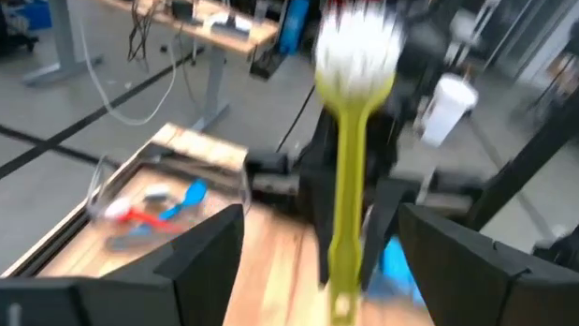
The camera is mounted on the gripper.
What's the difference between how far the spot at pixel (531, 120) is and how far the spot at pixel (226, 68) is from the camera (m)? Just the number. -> 1.20
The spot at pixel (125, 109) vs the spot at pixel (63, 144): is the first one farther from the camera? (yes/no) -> yes
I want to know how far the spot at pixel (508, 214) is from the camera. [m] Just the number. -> 2.63
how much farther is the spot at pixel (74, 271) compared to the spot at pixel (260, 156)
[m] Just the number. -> 0.22
